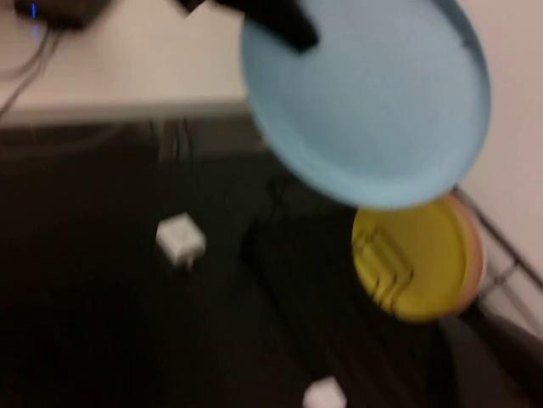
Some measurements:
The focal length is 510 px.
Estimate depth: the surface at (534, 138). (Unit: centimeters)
67.7 cm
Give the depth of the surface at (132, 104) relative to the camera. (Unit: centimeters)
81.8 cm
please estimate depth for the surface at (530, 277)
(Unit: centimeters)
73.2 cm
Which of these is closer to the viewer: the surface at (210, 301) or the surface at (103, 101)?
the surface at (210, 301)
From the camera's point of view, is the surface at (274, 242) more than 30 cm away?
yes
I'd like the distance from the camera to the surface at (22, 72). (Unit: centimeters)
78.5 cm
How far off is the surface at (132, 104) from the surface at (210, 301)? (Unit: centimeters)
35.8 cm
